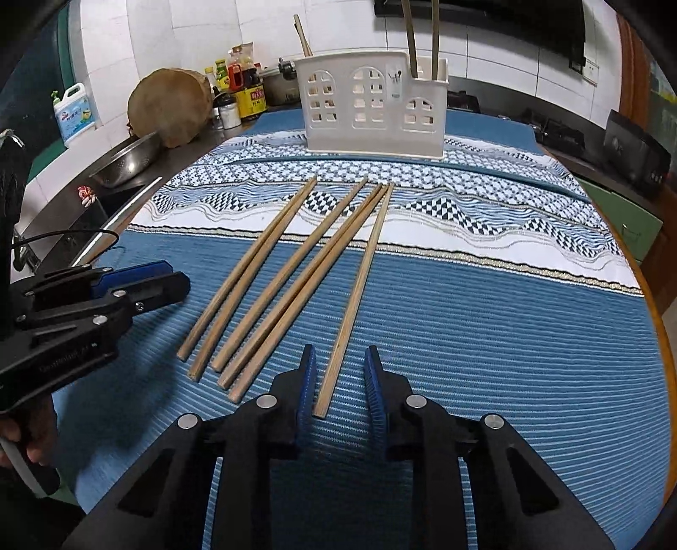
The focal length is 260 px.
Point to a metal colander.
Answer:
(127, 161)

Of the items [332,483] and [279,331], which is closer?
[332,483]

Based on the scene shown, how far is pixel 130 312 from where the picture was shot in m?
0.101

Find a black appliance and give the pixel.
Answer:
(635, 152)

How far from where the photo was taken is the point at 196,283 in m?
0.195

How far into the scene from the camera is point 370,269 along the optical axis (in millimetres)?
184

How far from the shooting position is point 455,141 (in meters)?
0.351

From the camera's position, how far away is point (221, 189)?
0.305m

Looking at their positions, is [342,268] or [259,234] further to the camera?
[259,234]

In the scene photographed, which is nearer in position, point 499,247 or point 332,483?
point 332,483

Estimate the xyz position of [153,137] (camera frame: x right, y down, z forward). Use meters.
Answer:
(-0.554, -0.455, 0.541)

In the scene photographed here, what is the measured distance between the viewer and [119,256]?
24.7 cm

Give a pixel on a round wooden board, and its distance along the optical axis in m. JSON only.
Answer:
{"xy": [172, 106], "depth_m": 0.542}

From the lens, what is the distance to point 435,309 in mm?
157

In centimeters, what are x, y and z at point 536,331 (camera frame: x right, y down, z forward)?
(13.3, 2.9, 13.5)

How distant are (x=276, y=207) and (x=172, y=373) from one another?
0.184 m

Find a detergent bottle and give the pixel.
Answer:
(74, 112)

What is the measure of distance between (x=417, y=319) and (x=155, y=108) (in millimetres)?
970

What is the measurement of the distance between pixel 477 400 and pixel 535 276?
118 mm

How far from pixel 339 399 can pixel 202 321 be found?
10.9 centimetres

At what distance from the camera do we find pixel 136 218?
0.298 m
